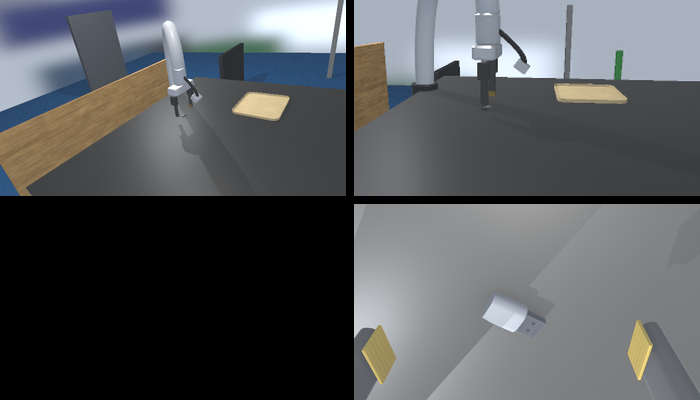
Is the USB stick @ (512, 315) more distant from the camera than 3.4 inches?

Yes.

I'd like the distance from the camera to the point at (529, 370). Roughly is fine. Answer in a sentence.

I'd estimate 7 inches.

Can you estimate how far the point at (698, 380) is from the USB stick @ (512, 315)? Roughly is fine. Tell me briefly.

About 5 inches.

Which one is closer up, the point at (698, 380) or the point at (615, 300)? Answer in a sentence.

The nearer one is the point at (615, 300).

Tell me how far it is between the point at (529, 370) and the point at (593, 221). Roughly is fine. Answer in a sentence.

It comes to 4 inches.

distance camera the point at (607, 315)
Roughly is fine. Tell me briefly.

Maybe 6 inches.

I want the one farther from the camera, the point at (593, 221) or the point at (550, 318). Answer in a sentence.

The point at (550, 318) is further away.

